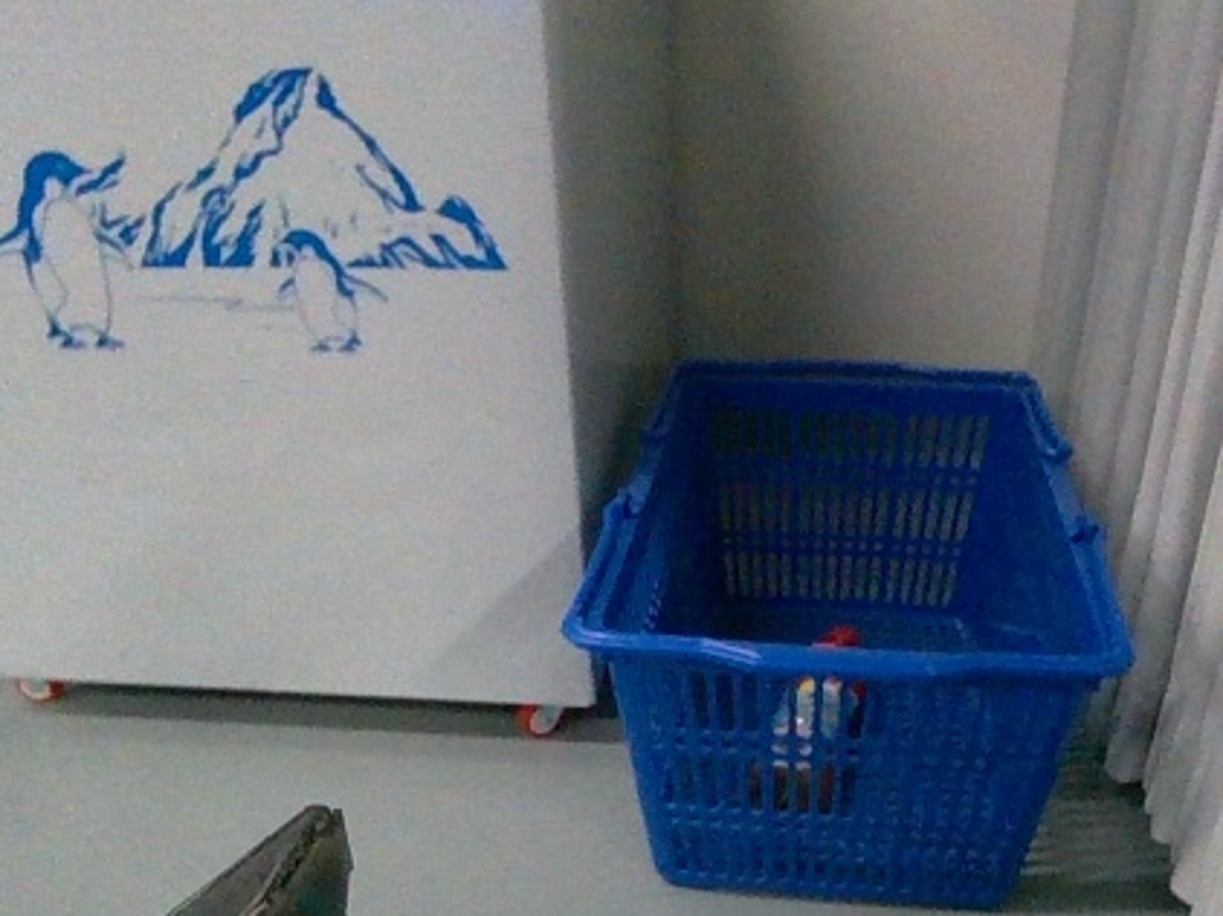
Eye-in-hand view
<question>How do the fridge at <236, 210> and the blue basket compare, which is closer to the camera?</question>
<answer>The fridge</answer>
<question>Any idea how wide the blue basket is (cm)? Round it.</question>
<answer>33 cm</answer>
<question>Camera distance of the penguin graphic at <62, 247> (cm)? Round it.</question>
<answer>77 cm</answer>
